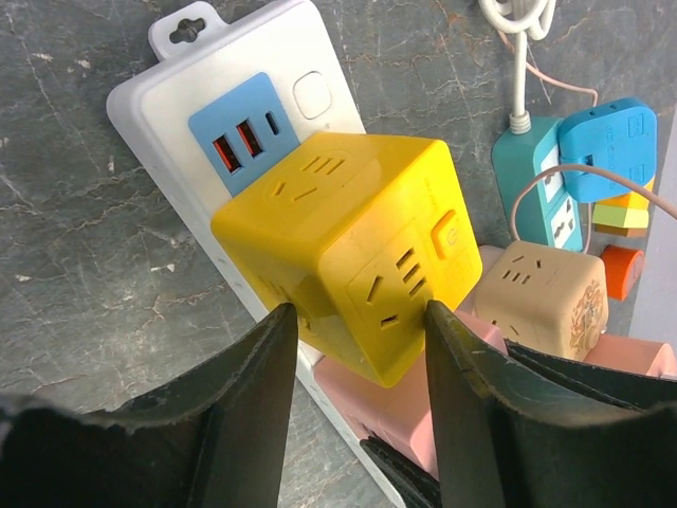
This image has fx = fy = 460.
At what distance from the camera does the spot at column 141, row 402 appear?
Close to 7.6 cm.
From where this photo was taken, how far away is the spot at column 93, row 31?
It's roughly 14.8 cm from the lens.
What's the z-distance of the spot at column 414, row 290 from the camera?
I'd say 14.0 cm.
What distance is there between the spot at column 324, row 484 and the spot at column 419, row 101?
Looks like 22.7 cm.
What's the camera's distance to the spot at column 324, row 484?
Depth: 26.9 cm.
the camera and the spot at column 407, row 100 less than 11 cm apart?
No.
